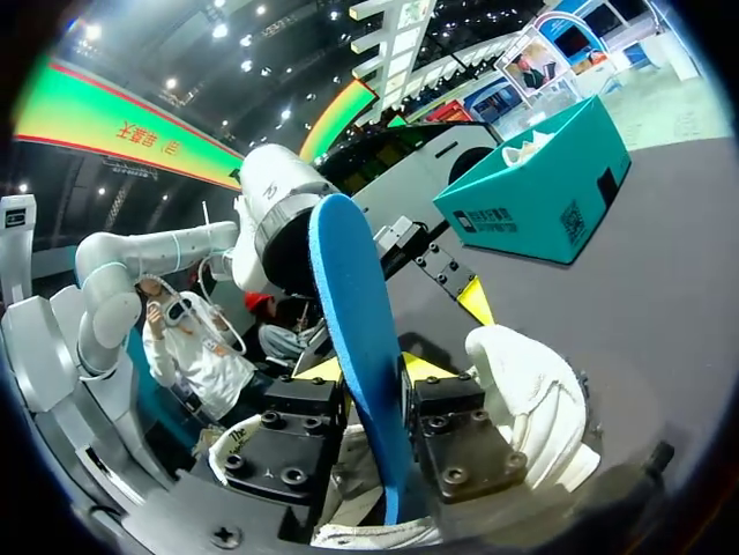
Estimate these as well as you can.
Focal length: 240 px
Out of pixel (471, 273) and pixel (540, 155), the one further from the camera is pixel (540, 155).
From the camera's viewpoint, the farther of pixel (415, 234) and pixel (228, 177) is pixel (228, 177).
The camera is separated from pixel (546, 100) by 3.82 m.
